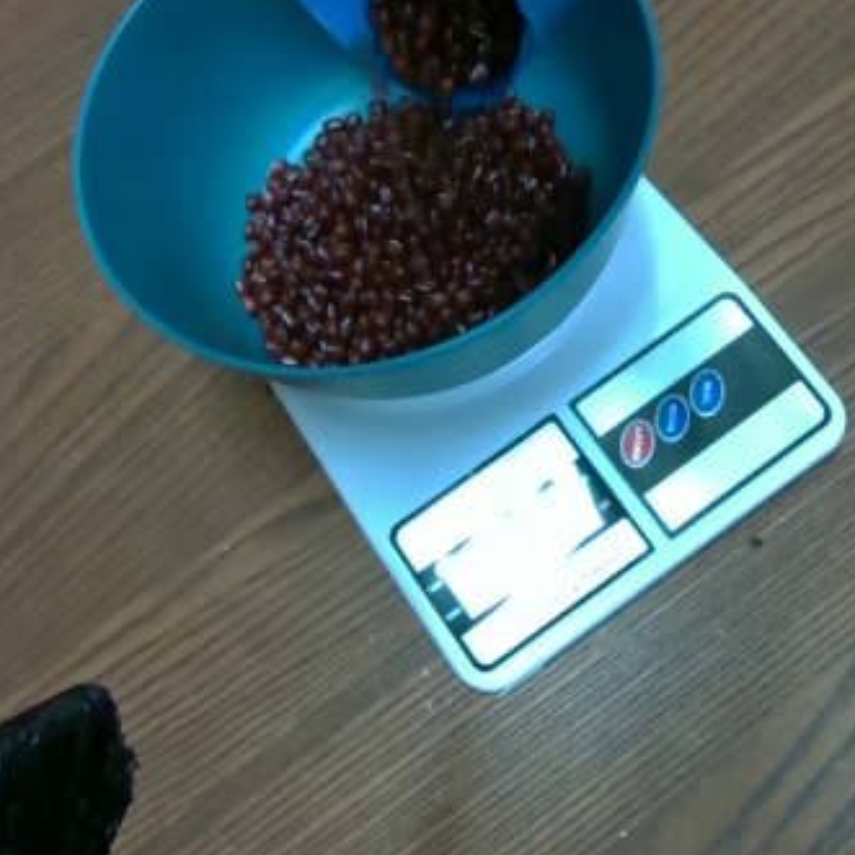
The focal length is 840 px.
Q1. gripper pushed 5in where it points... still short of the small dark red-brown beans?
A1. Yes

Q2. Based on this wrist cam shot, is the small dark red-brown beans left of where the TCP is now?
A2. Yes

Q3. Question for the scene: gripper goes 4.2in ahead in its facing direction — is the flat white square scale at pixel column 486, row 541 still beyond it?
A3. Yes

Q4. Is the flat white square scale right of the gripper or left of it?
A4. left

